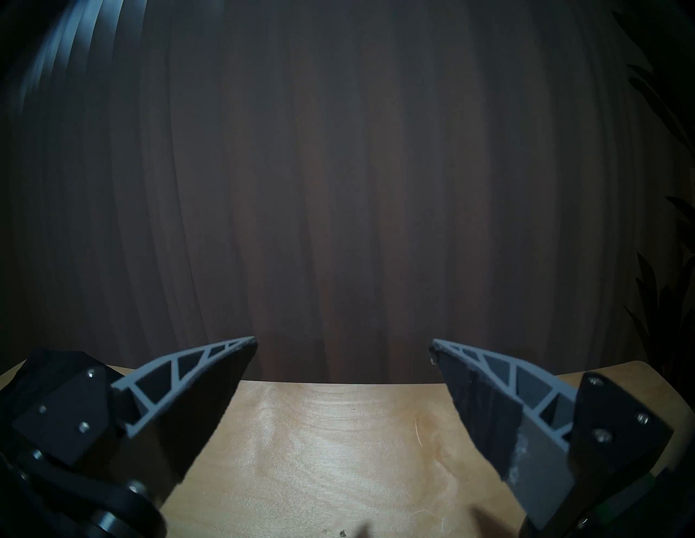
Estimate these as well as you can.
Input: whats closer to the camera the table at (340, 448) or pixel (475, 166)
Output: The table at (340, 448)
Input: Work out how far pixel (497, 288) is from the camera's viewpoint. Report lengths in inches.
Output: 31.0 inches
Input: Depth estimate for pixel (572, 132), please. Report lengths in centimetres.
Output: 64.1 centimetres
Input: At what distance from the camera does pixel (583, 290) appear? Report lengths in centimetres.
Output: 73.4 centimetres
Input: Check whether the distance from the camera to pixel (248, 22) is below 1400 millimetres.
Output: Yes
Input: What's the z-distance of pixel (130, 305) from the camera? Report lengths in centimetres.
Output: 105.3 centimetres
